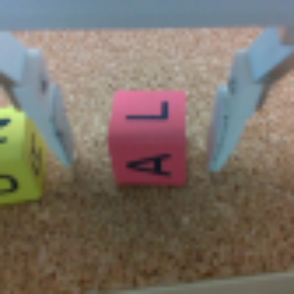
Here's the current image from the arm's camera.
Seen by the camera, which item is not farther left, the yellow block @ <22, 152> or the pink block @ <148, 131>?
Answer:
the pink block
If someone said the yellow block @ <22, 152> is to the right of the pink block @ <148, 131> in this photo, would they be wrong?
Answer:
yes
